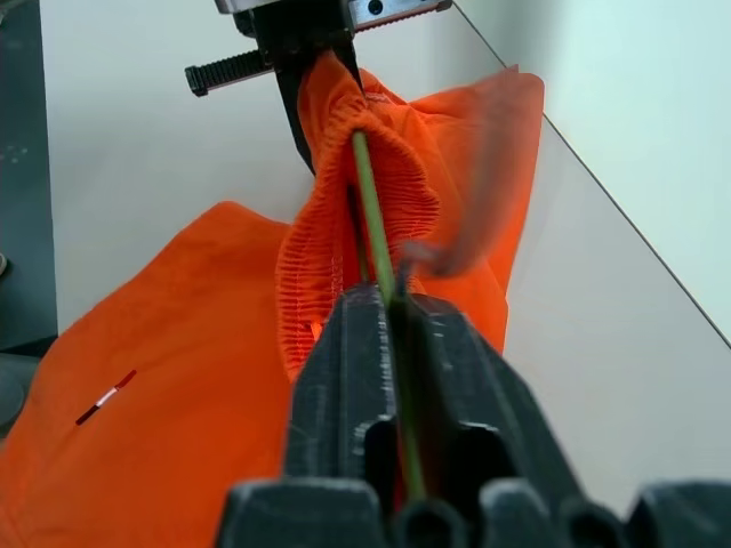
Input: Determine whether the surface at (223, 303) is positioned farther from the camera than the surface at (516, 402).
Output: Yes
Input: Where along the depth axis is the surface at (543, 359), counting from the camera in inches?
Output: 11.0 in
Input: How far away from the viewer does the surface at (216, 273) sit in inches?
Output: 12.1 in
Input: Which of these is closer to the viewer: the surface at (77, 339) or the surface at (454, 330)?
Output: The surface at (454, 330)
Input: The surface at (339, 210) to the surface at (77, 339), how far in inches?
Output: 9.7 in
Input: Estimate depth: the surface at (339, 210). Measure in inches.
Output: 5.1 in
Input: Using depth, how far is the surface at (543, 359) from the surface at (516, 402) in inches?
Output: 9.3 in
